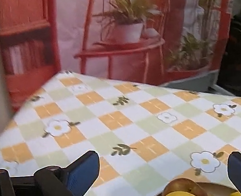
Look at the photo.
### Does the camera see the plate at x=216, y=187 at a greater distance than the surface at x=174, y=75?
No.

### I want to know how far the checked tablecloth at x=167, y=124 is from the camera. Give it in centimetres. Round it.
Close to 50cm.

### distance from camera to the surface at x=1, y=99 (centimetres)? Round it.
Around 109cm.

